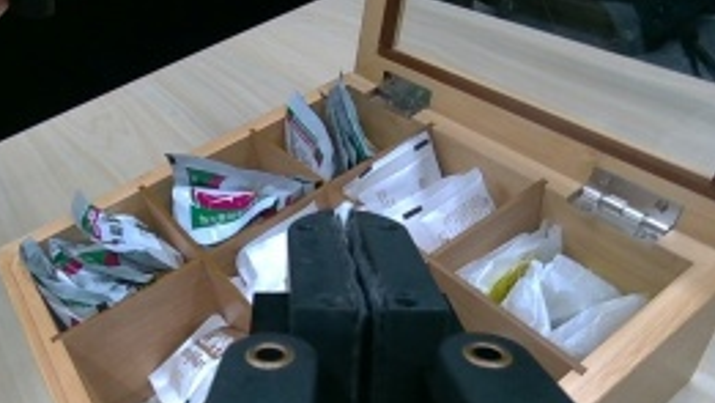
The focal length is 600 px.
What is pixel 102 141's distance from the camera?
485 millimetres

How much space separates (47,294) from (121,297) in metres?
0.03

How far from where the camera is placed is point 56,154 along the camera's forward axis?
47.4 centimetres

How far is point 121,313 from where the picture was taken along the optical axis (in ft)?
0.80

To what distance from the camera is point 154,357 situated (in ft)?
0.87

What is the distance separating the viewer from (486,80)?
1.029ft

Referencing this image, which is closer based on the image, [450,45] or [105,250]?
[105,250]

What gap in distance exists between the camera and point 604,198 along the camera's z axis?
10.48 inches

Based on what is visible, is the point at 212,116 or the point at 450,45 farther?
the point at 212,116

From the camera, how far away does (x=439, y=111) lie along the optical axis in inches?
12.90

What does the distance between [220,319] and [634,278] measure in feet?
0.59

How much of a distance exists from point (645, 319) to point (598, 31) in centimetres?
12.4

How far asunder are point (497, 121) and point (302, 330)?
245 mm

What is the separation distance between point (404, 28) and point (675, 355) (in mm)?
213

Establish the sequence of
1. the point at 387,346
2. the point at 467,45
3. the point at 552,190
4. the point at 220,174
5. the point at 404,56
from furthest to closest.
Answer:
1. the point at 404,56
2. the point at 467,45
3. the point at 220,174
4. the point at 552,190
5. the point at 387,346

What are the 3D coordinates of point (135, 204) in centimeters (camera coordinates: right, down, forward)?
(-11.6, 0.1, 30.0)

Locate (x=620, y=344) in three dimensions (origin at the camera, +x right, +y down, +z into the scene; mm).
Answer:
(87, 48, 209)

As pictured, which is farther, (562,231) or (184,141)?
(184,141)

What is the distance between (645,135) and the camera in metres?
0.26

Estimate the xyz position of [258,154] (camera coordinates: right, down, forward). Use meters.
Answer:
(-0.057, -0.026, 0.334)

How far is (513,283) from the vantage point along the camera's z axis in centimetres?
25.2

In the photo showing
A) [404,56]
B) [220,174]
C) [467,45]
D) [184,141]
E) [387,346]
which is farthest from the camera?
[184,141]

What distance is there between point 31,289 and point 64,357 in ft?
0.16
